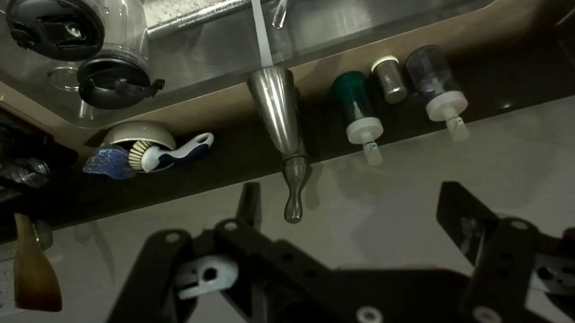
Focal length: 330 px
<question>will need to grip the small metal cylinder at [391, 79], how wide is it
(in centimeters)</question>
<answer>4 cm</answer>
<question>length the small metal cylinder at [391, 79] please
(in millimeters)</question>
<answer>81 mm</answer>
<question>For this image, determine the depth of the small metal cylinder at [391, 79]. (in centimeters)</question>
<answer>55 cm</answer>
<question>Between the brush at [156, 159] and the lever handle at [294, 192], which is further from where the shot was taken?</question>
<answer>the brush</answer>
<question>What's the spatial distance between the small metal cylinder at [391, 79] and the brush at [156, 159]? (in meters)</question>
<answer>0.44 m</answer>
